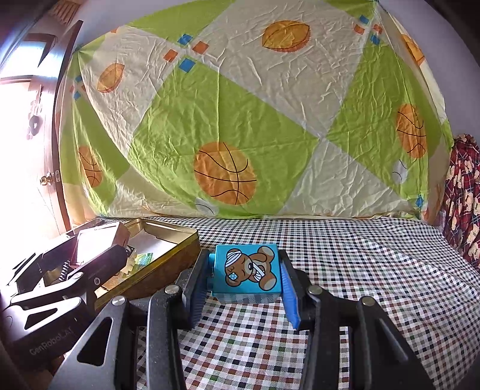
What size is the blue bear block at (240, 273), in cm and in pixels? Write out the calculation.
Physical size ≈ 3.7 cm
Edges: (213, 274), (280, 273)
Size in the image = √((280 − 213)² + (274 − 273)²) = 67 px
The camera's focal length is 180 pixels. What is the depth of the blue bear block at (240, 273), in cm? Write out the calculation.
Depth = focal length × physical size / size in the image = 180 × 3.7 / 67 = 9.9 cm
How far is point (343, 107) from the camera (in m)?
0.348
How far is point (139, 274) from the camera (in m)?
0.197
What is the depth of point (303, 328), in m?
0.062
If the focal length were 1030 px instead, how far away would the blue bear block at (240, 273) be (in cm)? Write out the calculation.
Depth = focal length × physical size / size in the image = 1030 × 3.7 / 67 = 56.9 cm
